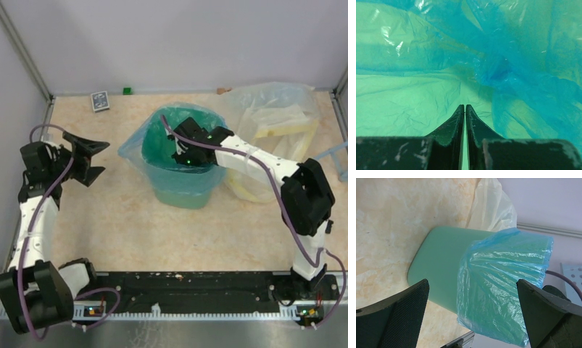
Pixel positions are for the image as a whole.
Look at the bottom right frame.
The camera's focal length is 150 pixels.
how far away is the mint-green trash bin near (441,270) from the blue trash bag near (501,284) 0.120 m
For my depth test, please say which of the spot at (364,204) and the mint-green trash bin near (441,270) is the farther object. The mint-green trash bin near (441,270)
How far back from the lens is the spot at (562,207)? 0.726 m
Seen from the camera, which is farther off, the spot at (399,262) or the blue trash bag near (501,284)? The spot at (399,262)
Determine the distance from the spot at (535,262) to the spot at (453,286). 0.148 m
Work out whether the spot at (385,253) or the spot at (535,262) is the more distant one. The spot at (385,253)
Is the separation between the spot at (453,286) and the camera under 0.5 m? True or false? True
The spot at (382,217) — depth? 0.260 m
